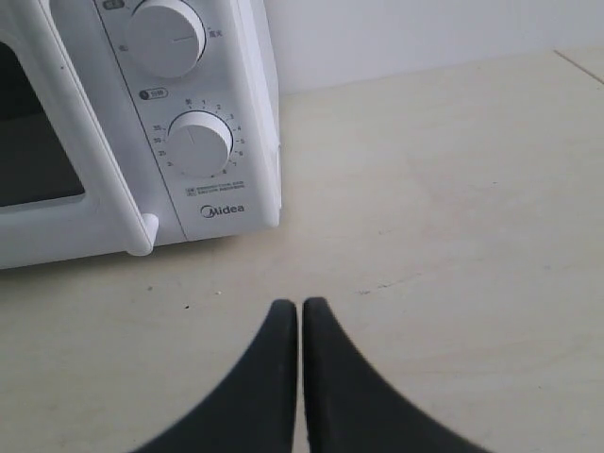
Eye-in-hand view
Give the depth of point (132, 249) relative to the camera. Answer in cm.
36.5 cm
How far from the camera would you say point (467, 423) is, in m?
0.261 m
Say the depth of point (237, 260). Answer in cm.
40.1 cm
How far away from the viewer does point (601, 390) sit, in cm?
26.4 cm
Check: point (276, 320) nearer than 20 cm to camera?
yep
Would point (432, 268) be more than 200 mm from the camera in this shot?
yep
